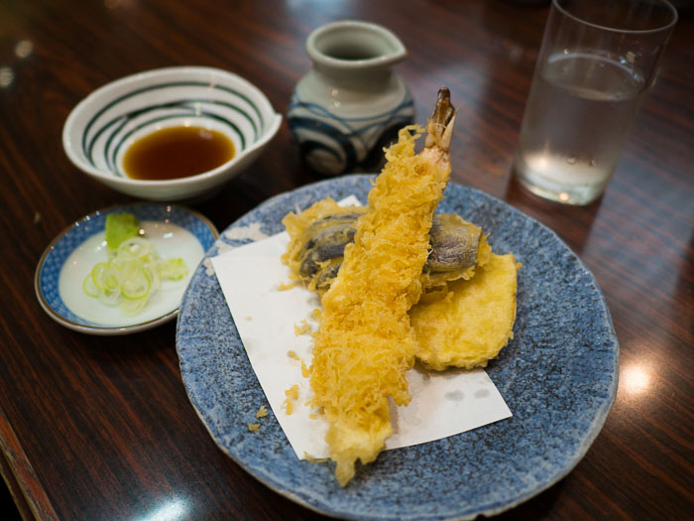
> Does the ceramic pitcher at 349,95 measure wider than 0.11 meters across? Format: JSON
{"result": false}
> Ignoring perspective, which is bigger, the fried shrimp tail at 378,297 or the blue ceramic plate at 93,251? Format: JSON
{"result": "fried shrimp tail"}
> Ranking the white paper napkin at 284,369 and the ceramic pitcher at 349,95 by distance from the camera, which comes out farther? Format: JSON
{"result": "ceramic pitcher"}
> Could you tell me how long the small round condiment dish at 164,110 is in the real world? [metres] Format: JSON
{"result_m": 0.127}
> How far do you reckon the small round condiment dish at 164,110 is from the blue ceramic plate at 93,251? [metres] Format: JSON
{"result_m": 0.113}
